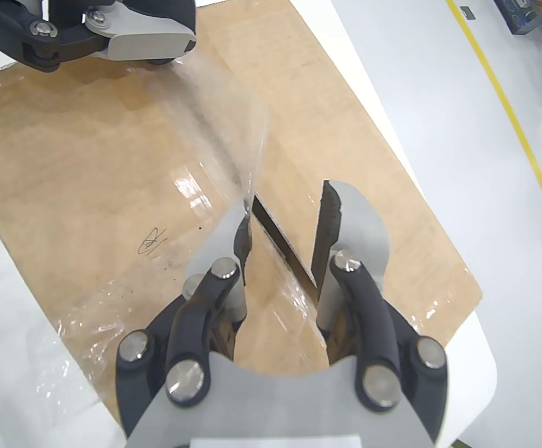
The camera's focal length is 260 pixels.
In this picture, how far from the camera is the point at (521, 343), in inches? ~50.3 in
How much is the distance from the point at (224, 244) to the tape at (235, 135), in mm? ~98 mm
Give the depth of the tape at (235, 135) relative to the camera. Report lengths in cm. ~17.2 cm
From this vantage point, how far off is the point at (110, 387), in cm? ~13.6 cm
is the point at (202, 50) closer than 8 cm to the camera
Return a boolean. false
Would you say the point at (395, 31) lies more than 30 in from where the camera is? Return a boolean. true
